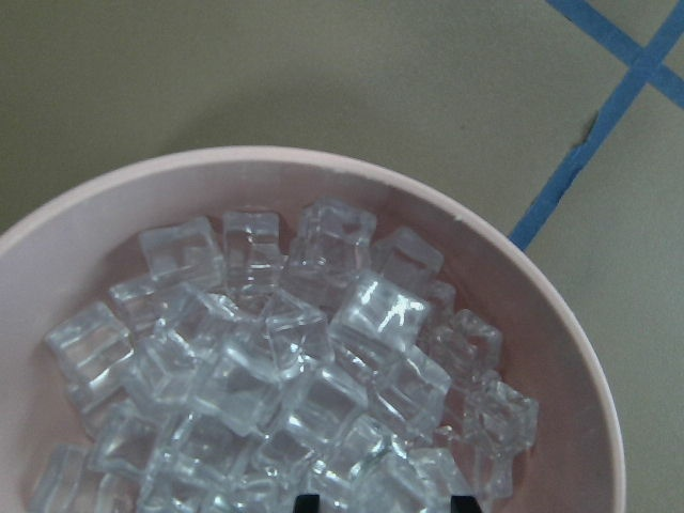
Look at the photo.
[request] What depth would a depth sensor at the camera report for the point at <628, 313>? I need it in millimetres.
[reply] About 234 millimetres
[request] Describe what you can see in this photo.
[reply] A pale pink round container holds a pile of clear, ice-like cubes. It sits on a plain grey-beige surface with strips of blue tape crossing at the upper right. Two small dark tips show at the bottom edge of the view.
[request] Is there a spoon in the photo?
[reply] No, there is no spoon in view.
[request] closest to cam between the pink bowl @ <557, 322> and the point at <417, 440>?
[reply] The pink bowl @ <557, 322>
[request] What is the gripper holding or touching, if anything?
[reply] The gripper doesn't appear to be holding anything, though its dark tips are over the clear cubes and it isn't clear whether they touch them.
